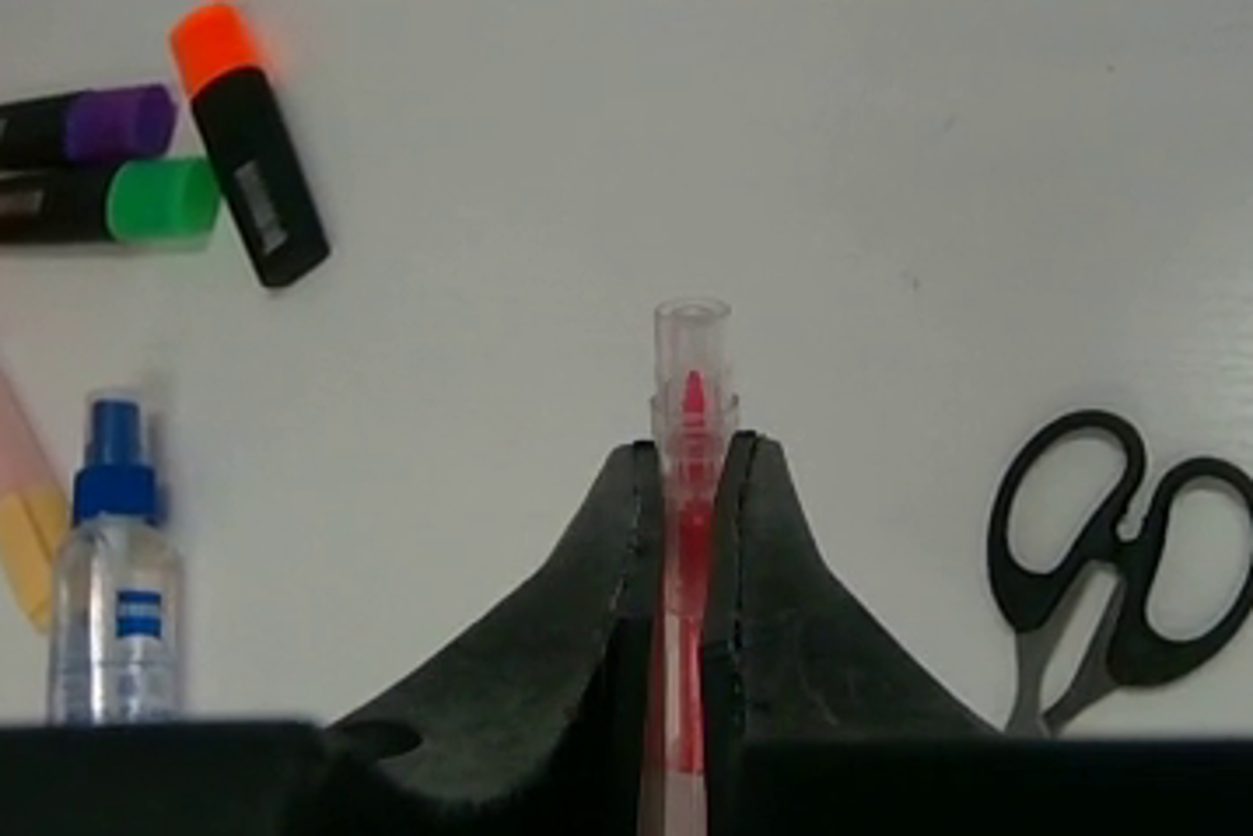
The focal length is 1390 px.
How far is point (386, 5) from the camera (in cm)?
43.9
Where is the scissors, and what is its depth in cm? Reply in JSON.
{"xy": [1132, 655], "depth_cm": 28.8}
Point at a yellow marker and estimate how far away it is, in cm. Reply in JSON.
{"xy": [1, 459], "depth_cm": 42.6}
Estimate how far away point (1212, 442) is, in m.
0.298
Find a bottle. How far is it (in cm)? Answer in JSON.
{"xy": [120, 575], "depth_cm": 38.1}
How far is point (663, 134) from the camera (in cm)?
38.1
